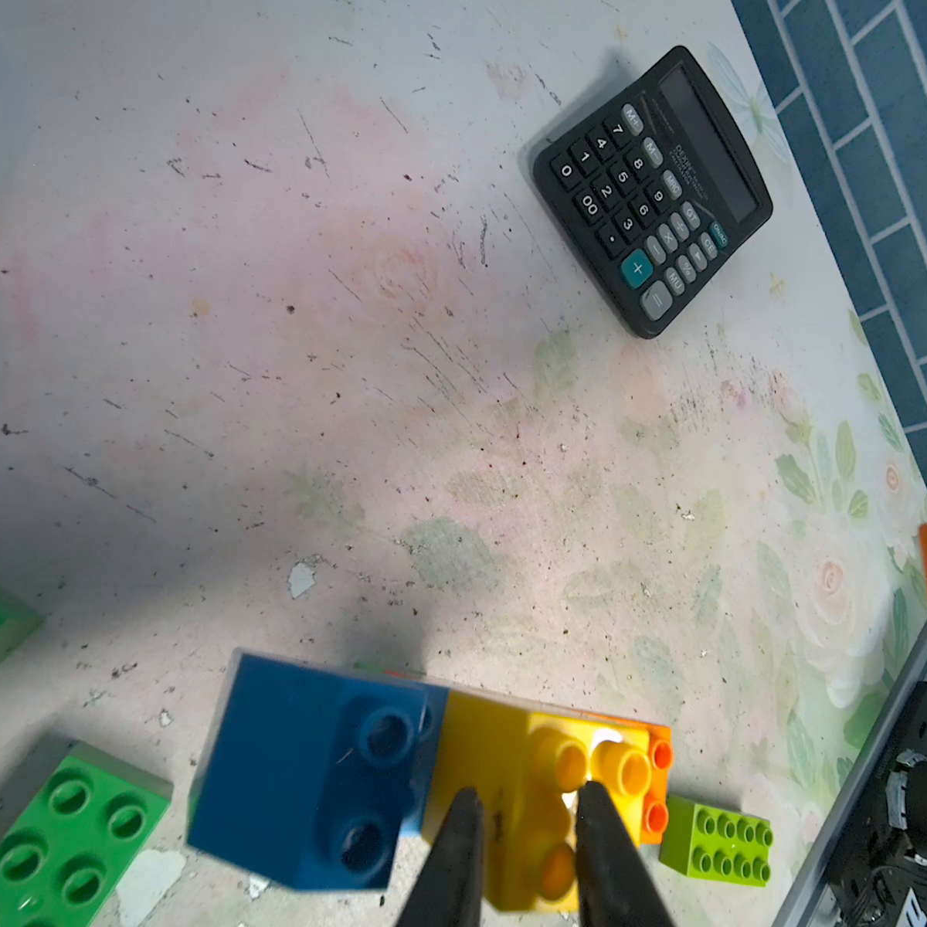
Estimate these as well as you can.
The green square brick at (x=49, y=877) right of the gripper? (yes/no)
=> No
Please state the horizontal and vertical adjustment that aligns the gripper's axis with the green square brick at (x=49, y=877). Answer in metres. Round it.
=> It's 0.13 metres to the left and 0.06 metres down in the gripper's frame.
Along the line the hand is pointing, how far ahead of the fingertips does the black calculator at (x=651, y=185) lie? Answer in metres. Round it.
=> Estimated 0.31 metres.
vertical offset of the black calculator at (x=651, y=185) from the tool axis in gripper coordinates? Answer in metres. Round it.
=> For the arm to point straight at the black calculator at (x=651, y=185), its up/down shift in the tool frame is 0.10 metres up.
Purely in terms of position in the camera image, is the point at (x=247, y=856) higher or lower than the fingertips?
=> The point at (x=247, y=856) is lower in the camera image.
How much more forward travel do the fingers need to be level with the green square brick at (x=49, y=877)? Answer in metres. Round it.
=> 0.02 metres along the approach axis.
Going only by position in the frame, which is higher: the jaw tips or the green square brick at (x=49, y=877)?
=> In the frame, the jaw tips appear higher than the green square brick at (x=49, y=877).
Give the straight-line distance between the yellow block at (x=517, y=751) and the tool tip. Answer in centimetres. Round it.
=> 1 centimetre in a straight line.
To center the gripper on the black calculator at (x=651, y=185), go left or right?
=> Right!
